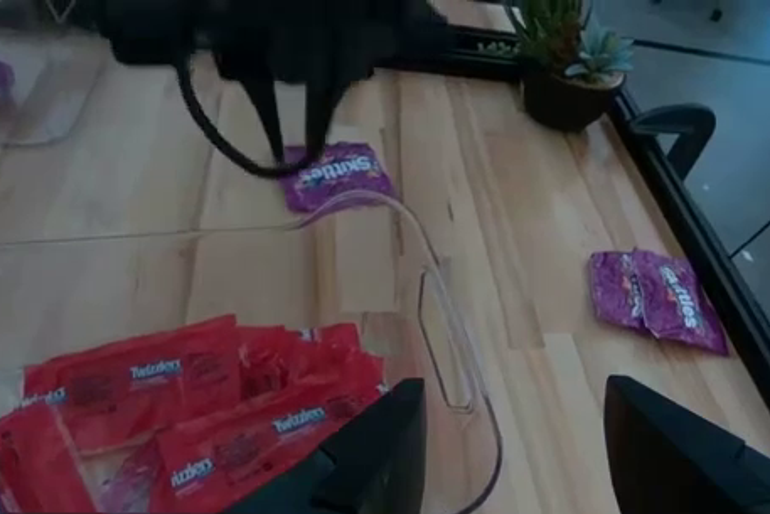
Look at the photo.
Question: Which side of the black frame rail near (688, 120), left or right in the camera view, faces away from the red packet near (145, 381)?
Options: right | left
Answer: right

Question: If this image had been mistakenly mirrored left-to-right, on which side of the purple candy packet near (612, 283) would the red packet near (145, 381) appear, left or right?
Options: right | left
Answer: right

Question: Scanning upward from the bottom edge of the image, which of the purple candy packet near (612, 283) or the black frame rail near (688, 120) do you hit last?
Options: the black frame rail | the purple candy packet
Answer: the black frame rail

